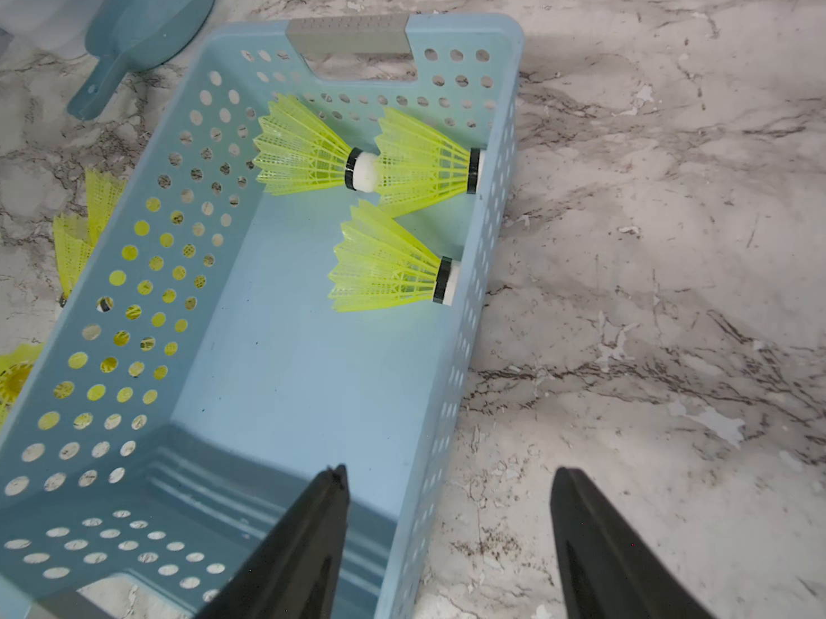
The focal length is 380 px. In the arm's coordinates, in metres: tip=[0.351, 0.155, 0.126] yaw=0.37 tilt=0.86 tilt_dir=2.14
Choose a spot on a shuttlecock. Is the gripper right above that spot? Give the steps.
Shuttlecock: pixel (389, 272)
Spot straight below the gripper: (490, 465)
Error right in the picture ~ -0.047 m
Error up in the picture ~ 0.090 m
Picture right, in the arm's axes = (cos(yaw), sin(yaw)) = (cos(0.37), sin(0.37)) = (0.932, 0.362)
Picture up, in the arm's axes = (-sin(yaw), cos(yaw)) = (-0.362, 0.932)
Move = error right * picture right + error up * picture up = -0.047 * (0.932, 0.362) + 0.090 * (-0.362, 0.932) = (-0.076, 0.067) m
Goal = tip + move = (0.351, 0.155) + (-0.076, 0.067) = (0.275, 0.222) m
Distance to move = sqrt((-0.076)**2 + 0.067**2) = 0.101 m
Lined up (within 0.02 m)? 0.101 >= 0.02, so no
